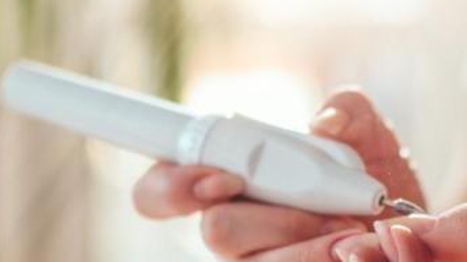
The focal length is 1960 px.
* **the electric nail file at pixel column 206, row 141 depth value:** 0.686 m
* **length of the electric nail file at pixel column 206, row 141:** 0.154 m
